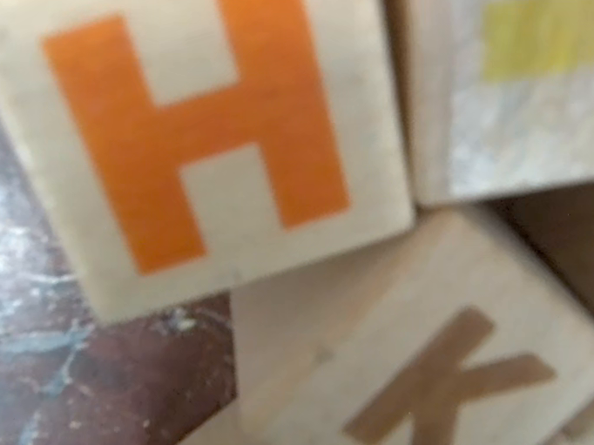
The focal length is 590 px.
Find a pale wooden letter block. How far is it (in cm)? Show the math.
Position in the image: (173, 42)
Edges: (16, 151), (384, 34)
Span in pixels = √((384 - 16)² + (151 - 34)²) = 386 px
Physical span ≈ 2.9 cm
Depth = focal length · physical span / span in pixels = 590 · 2.9 / 386 = 4.4 cm
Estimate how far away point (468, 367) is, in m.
0.060
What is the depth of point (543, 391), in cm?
6.2
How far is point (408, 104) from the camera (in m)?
0.049
